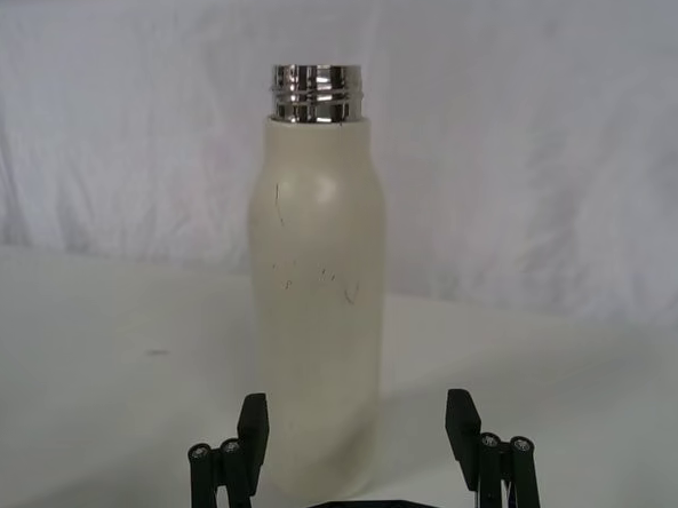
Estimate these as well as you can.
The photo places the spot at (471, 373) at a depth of 36.3 cm.
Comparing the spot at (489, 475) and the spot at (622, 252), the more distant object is the spot at (622, 252).
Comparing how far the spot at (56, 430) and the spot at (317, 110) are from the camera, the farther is the spot at (56, 430).
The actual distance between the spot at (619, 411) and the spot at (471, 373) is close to 10.6 cm.
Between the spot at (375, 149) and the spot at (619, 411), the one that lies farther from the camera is the spot at (375, 149).
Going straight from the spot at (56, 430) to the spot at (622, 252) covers 53.9 cm.
